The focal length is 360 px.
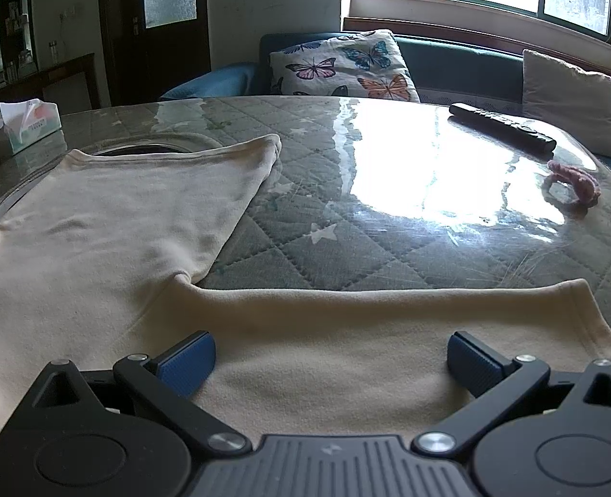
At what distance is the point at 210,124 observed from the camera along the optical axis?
44.8 centimetres

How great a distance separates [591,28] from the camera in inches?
65.59

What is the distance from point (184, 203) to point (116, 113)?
462 mm

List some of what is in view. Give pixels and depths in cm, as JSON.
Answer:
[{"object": "cream shirt", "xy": [105, 226], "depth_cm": 25.6}, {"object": "table", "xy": [379, 250], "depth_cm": 22.0}]

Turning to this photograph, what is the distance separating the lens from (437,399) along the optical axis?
0.444 feet

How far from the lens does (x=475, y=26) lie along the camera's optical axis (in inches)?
74.95

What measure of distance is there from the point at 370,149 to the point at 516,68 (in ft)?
5.46

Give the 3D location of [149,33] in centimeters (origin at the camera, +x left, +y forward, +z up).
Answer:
(112.2, 202.5, 150.3)

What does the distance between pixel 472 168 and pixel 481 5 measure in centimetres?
241.2

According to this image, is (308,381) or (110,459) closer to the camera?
(110,459)

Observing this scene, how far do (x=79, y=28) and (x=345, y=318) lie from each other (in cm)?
285.1

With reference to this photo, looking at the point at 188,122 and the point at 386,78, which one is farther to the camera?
the point at 386,78

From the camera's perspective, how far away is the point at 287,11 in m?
1.67

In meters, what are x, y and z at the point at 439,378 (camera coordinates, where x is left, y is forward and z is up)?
(-0.059, 0.143, -0.058)

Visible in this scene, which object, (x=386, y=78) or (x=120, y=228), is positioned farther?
(x=386, y=78)

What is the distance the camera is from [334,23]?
1676mm

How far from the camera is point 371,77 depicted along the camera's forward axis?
1409 mm

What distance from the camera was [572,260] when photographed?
0.20 meters
